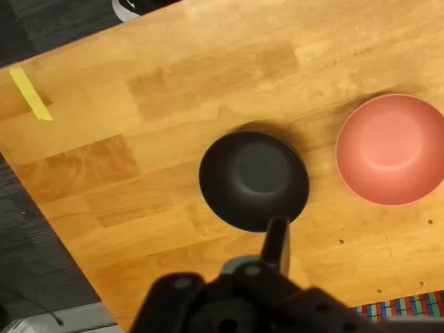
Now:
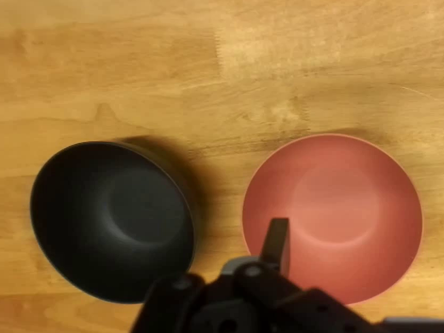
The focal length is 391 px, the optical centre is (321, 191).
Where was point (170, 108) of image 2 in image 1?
[268, 99]
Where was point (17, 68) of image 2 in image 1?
[160, 94]
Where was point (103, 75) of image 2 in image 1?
[219, 86]
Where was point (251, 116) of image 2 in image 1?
[324, 92]
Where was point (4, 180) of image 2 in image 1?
[163, 171]
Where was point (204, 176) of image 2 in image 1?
[298, 140]
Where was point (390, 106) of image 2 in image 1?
[418, 65]
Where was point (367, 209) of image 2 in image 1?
[412, 139]
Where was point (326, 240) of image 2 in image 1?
[388, 165]
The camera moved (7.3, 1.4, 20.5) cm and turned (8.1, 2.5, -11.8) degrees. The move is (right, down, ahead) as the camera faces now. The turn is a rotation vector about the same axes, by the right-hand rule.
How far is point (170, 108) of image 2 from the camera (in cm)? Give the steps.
Same point in image 1: (268, 99)
Lens distortion: small
Without the rotation = (268, 99) rotated by (-8.1, -2.5, 11.8) degrees = (266, 145)
Disparity in x = 266 - 170 = 96 px
Pixels from centre = 266 - 321 = -55 px
Depth = (focal length · move right - pixels from centre · move ahead) / disparity = (391 · 7.3 - (-55) · 20.5) / 96 = (2854.3 - (-1127.5)) / 96 = 3981.8 / 96 = 41.5 cm
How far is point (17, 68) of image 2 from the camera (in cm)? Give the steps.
Same point in image 1: (160, 94)
Lens distortion: small
Without the rotation = (160, 94) rotated by (-8.1, -2.5, 11.8) degrees = (163, 118)
Disparity in x = 163 - 17 = 146 px
Pixels from centre = 163 - 321 = -158 px
Depth = (focal length · move right - pixels from centre · move ahead) / disparity = (391 · 7.3 - (-158) · 20.5) / 146 = (2854.3 - (-3239)) / 146 = 6093.3 / 146 = 41.7 cm
